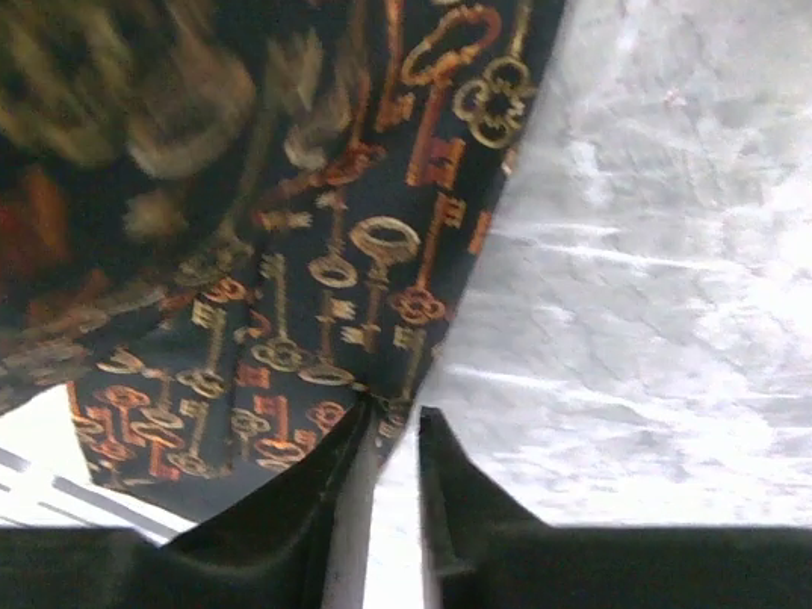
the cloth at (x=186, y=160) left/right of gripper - Left
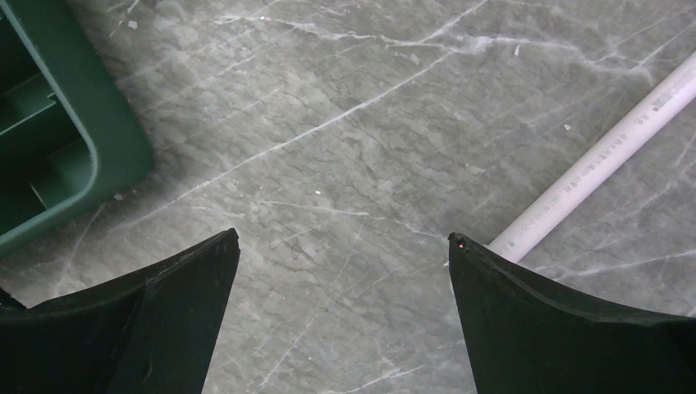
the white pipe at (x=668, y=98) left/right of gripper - Right
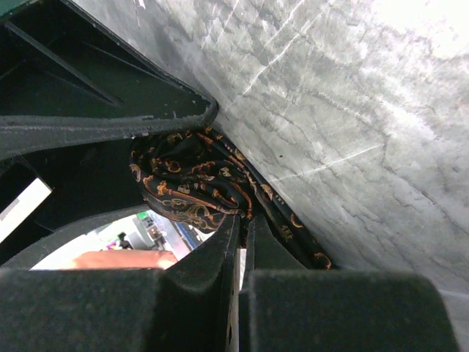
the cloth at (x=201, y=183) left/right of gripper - Left
